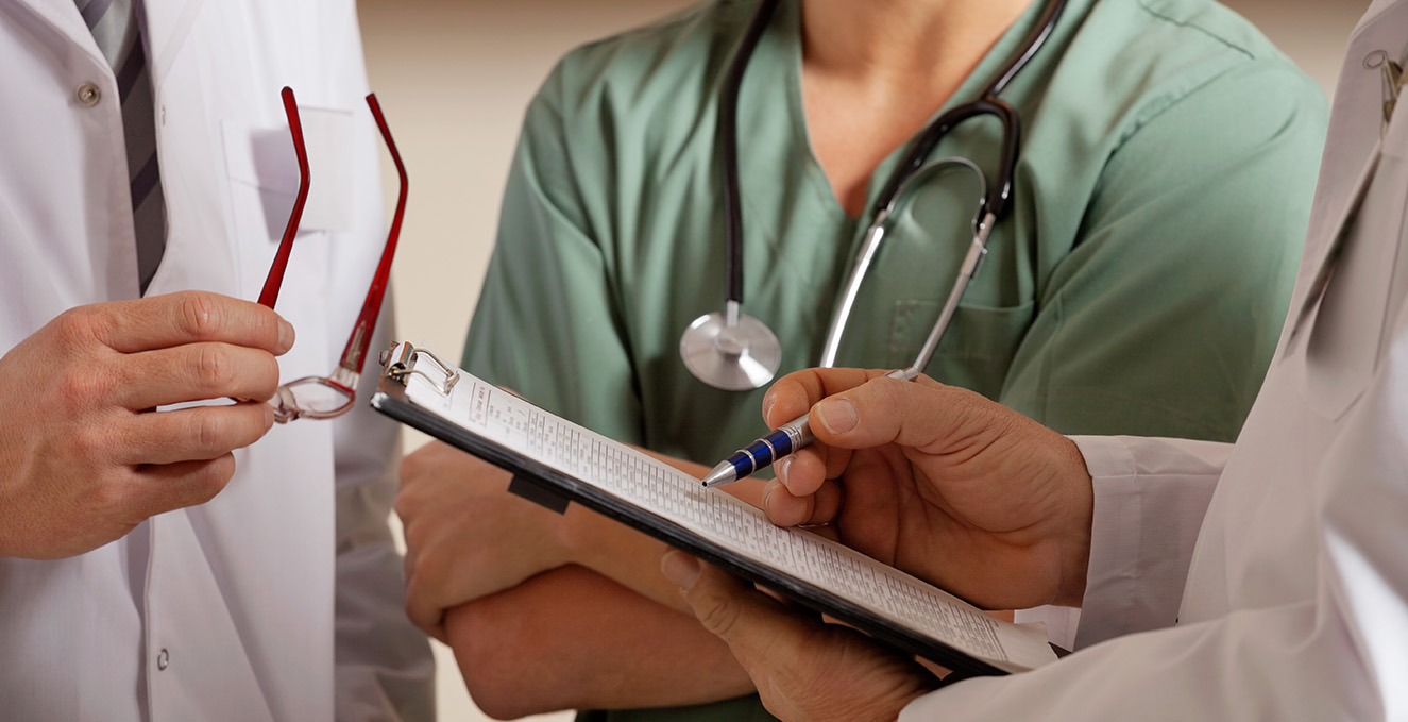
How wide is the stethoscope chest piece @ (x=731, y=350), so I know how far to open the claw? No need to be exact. 4 centimetres.
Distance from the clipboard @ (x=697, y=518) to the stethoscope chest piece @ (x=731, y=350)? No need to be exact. 24 centimetres.
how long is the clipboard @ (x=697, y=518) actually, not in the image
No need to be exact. 24 centimetres.
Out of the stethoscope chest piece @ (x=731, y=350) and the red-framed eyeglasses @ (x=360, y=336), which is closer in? The red-framed eyeglasses.
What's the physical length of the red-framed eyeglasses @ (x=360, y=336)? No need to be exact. 14 centimetres.
